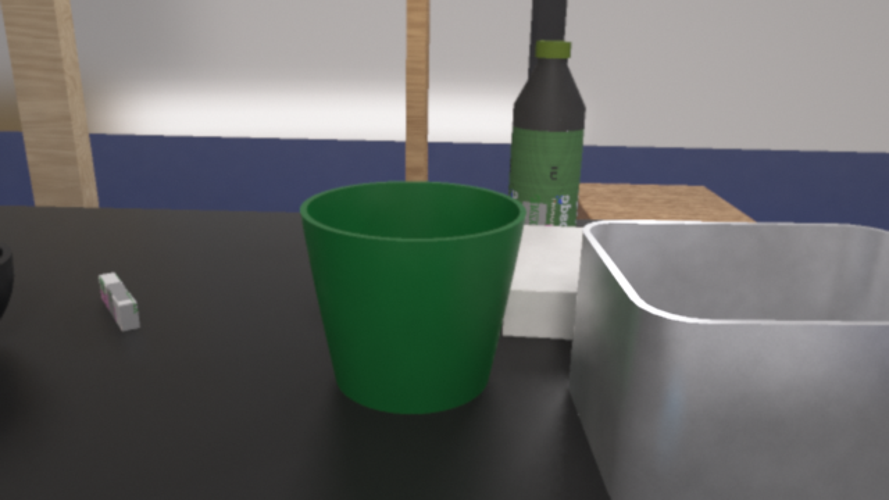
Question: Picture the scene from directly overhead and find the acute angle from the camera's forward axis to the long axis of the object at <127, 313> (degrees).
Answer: 36

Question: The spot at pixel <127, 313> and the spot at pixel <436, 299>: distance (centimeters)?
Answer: 23

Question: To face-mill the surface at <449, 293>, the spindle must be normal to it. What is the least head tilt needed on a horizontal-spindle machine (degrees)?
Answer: 8

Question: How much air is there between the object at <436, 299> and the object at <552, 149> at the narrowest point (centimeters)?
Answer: 19

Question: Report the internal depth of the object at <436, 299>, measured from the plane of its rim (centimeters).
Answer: 10

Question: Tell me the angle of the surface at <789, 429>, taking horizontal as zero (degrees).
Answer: 90

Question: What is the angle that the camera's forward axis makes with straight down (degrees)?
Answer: 71

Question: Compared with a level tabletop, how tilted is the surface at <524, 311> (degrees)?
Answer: 90

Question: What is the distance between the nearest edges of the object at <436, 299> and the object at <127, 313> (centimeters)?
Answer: 14

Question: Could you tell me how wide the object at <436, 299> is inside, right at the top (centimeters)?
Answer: 11

